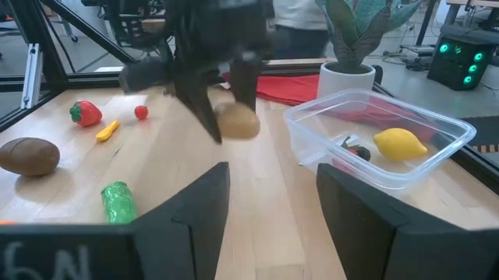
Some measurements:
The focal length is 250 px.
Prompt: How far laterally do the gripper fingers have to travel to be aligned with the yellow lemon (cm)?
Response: 18.7 cm right

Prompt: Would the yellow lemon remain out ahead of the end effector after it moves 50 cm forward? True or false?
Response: false

